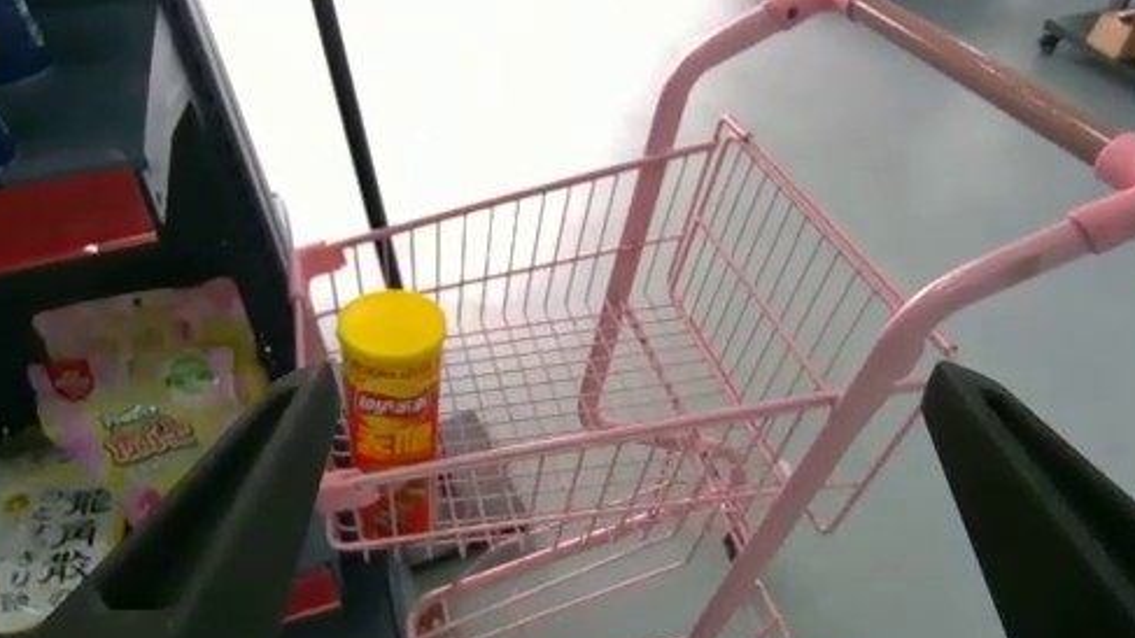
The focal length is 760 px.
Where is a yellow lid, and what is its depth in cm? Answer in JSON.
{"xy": [392, 322], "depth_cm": 49.2}
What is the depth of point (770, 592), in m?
1.320
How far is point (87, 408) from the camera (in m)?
0.652
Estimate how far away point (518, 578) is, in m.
1.283
